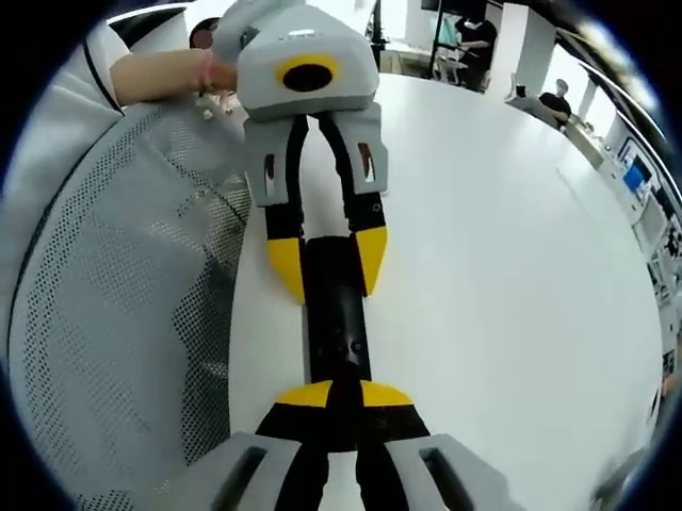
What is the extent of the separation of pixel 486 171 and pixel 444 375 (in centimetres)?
26.2

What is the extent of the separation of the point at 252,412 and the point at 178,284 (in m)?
0.139

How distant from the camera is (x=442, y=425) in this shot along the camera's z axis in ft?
0.379

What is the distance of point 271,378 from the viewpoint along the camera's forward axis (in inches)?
5.29

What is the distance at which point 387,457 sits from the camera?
0.147ft

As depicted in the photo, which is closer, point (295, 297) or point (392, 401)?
point (392, 401)

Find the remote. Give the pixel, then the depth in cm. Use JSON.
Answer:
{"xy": [337, 319], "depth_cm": 13.9}

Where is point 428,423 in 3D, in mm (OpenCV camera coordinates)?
(58, 101, 117)

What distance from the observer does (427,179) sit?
220 mm

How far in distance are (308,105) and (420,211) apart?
13.9 cm

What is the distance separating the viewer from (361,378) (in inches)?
4.93

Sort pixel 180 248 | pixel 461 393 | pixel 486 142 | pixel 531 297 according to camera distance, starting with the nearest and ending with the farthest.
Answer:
pixel 461 393 < pixel 531 297 < pixel 180 248 < pixel 486 142

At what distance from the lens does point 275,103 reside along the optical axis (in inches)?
3.68

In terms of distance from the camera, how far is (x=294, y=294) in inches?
6.38

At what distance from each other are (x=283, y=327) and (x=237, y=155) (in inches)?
8.39

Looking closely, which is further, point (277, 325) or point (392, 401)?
point (277, 325)

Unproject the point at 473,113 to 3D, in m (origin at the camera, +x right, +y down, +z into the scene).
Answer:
(0.300, -0.364, 0.348)

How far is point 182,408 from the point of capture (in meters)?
0.128
